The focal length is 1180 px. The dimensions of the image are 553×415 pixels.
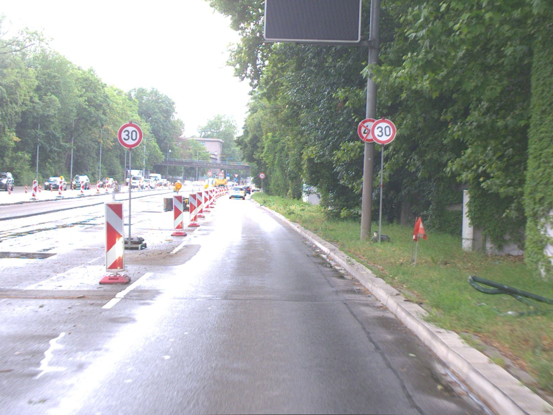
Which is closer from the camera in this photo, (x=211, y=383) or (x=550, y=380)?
(x=550, y=380)

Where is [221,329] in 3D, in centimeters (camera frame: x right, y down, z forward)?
(-59, 130, 1273)

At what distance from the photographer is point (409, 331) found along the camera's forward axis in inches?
517

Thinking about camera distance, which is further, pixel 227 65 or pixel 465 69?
pixel 227 65

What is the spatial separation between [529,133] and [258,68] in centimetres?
2886

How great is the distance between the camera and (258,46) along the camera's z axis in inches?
1927

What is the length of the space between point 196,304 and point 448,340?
16.7ft

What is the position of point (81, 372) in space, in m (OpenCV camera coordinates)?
(-1.59, 1.34, 9.68)

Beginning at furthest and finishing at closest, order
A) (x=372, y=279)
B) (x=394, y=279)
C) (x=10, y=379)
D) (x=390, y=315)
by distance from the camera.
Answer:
(x=372, y=279)
(x=394, y=279)
(x=390, y=315)
(x=10, y=379)

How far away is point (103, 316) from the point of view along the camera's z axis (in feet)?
45.1

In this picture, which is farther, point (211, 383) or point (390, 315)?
point (390, 315)

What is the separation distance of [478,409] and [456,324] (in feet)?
10.3

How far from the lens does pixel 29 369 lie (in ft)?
31.7

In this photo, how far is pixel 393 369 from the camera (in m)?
9.96

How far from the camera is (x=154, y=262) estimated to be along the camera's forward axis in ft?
75.4

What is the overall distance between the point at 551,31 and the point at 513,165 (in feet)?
13.1

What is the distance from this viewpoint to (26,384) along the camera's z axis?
8.85m

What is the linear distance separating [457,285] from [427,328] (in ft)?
15.1

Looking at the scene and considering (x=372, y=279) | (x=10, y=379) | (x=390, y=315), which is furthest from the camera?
(x=372, y=279)

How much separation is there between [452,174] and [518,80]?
15.6 feet

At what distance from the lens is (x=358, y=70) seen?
37.3 m

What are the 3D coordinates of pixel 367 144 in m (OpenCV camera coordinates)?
(2.43, -1.66, 31.60)

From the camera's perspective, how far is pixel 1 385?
27.2 ft
